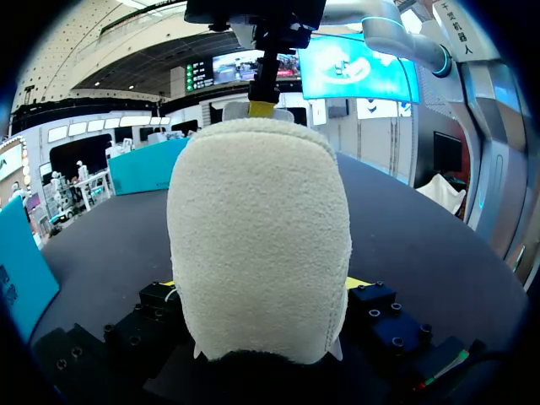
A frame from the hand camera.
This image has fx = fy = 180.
The distance from the camera to the point at (x=346, y=141) is four hundred sixty-three centimetres.
Comparing how far the point at (x=321, y=94) and the point at (x=127, y=191) are from the camera, the farther is the point at (x=321, y=94).
The point at (x=135, y=116) sits four hundred fifty centimetres from the camera.
Seen from the camera, the point at (x=342, y=136) lies at a depth of four hundred seventy-three centimetres.
The distance between the lens and the point at (x=360, y=111) is three hundred sixty-nine centimetres.
The scene depth at the point at (x=179, y=81) is four hundred sixty-six centimetres.
Taking depth into account, the point at (x=135, y=116) and the point at (x=346, y=141) are seven hundred twenty-one centimetres apart.
